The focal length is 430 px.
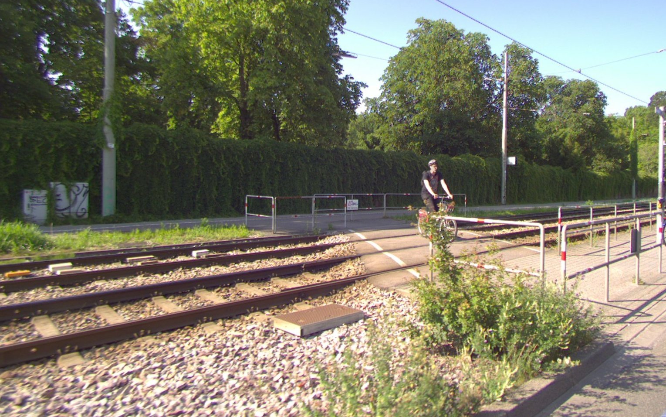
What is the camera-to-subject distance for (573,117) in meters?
47.6

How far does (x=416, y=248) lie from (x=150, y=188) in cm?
980

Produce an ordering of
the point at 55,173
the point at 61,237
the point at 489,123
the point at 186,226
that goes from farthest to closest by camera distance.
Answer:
the point at 489,123, the point at 55,173, the point at 186,226, the point at 61,237

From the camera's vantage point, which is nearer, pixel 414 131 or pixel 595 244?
pixel 595 244

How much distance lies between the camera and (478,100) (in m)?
32.3

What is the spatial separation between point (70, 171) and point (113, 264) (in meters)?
6.60

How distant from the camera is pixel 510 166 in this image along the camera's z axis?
1239 inches

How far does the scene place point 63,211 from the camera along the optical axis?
42.6 ft

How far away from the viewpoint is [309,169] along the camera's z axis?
19.1 metres

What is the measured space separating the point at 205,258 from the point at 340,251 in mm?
2770

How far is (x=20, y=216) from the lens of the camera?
12431 millimetres

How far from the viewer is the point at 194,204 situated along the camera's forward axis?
15.9m

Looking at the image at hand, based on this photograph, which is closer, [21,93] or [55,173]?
[55,173]

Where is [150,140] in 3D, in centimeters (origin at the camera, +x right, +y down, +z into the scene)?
(-617, -222, 1469)

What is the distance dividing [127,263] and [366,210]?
45.4ft

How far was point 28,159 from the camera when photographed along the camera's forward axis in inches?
491

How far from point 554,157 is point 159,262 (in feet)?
133

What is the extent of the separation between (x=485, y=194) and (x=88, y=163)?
79.1 feet

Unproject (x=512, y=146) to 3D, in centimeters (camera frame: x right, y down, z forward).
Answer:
(1463, -481, 3455)

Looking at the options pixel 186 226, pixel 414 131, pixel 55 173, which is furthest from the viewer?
pixel 414 131

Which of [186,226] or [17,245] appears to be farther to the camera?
[186,226]

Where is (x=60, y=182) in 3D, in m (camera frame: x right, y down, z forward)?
(-8.01, -0.75, 12.89)

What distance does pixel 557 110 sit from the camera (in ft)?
168
